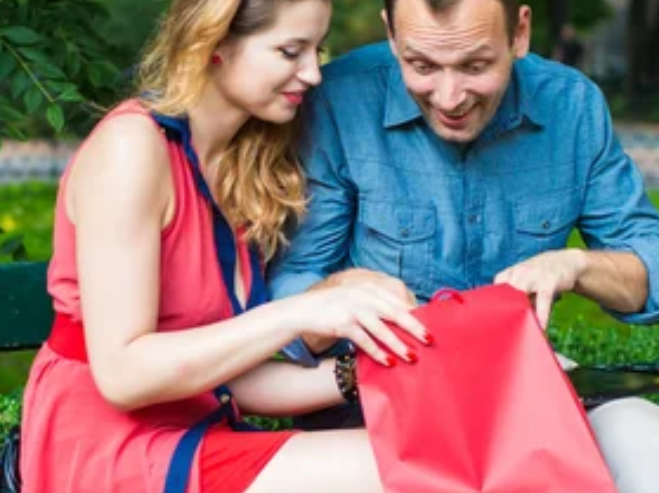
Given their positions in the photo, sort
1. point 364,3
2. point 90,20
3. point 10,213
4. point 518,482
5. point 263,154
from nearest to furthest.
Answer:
point 518,482
point 263,154
point 90,20
point 10,213
point 364,3

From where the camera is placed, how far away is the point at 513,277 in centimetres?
318

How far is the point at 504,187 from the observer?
3.53 m

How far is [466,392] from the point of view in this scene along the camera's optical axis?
2799 mm

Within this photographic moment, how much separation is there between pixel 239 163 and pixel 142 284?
1.45 ft

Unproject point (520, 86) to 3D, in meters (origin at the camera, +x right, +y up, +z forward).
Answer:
(0.38, 0.32, 3.56)

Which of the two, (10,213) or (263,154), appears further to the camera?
(10,213)

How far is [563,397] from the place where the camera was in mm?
2775

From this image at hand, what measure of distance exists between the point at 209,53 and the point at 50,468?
752mm

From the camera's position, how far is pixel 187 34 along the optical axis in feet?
10.0

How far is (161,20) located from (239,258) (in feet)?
1.51

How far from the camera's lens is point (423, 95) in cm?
336

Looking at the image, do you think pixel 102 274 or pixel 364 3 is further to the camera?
pixel 364 3

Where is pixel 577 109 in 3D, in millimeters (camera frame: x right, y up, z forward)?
(486, 270, 3564)

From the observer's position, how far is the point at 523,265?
3208mm

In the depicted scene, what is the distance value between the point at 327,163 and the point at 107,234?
72 centimetres

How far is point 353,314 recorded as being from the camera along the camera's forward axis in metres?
2.86

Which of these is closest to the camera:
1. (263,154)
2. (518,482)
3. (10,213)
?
(518,482)

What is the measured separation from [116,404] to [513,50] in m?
1.03

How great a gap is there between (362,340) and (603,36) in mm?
54585

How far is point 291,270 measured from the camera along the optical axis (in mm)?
3465

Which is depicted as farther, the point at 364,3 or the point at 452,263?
the point at 364,3

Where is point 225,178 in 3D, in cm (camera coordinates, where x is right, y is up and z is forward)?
(-19, 12, 322)
